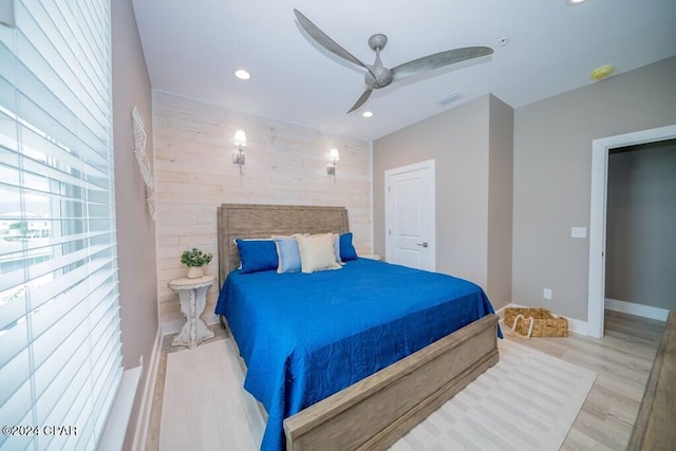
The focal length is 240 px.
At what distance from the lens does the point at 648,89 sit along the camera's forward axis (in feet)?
7.56

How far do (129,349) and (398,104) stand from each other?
3312mm

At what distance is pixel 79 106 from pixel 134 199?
95cm

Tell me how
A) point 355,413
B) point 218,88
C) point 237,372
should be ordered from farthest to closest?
point 218,88 > point 237,372 > point 355,413

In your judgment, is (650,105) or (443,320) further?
(650,105)

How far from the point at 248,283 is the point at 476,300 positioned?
6.47 feet

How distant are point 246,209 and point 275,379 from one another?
227 cm

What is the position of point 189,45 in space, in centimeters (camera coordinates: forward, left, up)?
(201, 122, 148)

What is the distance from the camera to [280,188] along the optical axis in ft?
11.1

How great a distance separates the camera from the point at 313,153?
367 cm

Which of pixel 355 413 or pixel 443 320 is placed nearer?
pixel 355 413

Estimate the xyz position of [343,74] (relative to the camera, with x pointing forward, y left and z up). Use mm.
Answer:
(2375, -57, 1470)

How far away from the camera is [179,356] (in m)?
2.27

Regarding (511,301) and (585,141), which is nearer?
(585,141)

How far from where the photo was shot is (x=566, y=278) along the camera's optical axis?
9.23ft

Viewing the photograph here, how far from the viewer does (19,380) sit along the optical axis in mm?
448

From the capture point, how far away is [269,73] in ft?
7.77

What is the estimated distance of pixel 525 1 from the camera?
64.2 inches

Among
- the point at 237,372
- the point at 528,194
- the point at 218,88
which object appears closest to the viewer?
the point at 237,372

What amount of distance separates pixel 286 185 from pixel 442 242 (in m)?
2.27

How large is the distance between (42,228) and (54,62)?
44 cm

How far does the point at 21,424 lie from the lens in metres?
0.47

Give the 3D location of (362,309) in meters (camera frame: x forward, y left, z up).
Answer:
(1.53, -0.16, -0.53)
